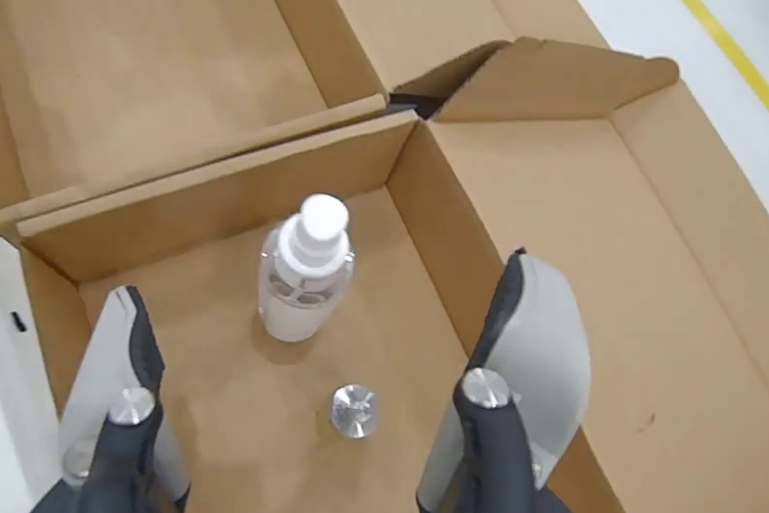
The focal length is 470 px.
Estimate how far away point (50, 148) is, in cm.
29.7
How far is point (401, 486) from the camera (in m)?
0.271
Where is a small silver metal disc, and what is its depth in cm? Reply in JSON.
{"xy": [356, 410], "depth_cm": 26.7}
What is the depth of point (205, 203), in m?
0.256
